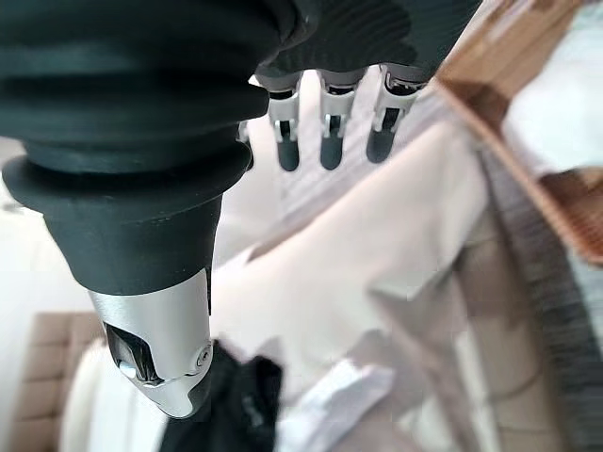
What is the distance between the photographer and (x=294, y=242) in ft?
1.588

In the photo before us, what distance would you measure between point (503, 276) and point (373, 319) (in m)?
0.179

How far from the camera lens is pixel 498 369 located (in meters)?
0.348

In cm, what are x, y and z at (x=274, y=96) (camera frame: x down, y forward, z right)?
(-6.4, 13.3, -0.7)

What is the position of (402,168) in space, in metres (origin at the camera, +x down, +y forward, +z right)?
(-0.108, 0.449, 0.171)

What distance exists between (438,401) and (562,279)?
1.082 ft

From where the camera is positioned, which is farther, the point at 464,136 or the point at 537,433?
the point at 464,136

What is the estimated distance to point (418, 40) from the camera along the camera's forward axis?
0.305 ft

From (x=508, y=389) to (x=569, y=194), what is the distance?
26.7cm

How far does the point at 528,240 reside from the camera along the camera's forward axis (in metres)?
0.523

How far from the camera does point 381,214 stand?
417mm

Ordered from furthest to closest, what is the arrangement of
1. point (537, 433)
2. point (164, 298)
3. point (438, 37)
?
point (537, 433) > point (438, 37) > point (164, 298)

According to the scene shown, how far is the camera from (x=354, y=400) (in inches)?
13.11

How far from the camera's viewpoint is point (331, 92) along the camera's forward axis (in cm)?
13.7

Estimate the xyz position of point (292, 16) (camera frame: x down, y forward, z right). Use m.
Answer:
(-0.047, 0.063, 0.001)

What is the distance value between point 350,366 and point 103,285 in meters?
0.331

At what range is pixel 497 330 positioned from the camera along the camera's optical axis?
360mm

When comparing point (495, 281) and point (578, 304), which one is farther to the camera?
point (578, 304)

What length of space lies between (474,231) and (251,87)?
43.7 cm

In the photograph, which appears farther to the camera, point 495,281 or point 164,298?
point 495,281

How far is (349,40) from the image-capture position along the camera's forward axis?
0.295ft

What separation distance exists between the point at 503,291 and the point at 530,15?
40.8 cm

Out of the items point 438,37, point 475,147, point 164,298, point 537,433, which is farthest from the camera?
point 475,147
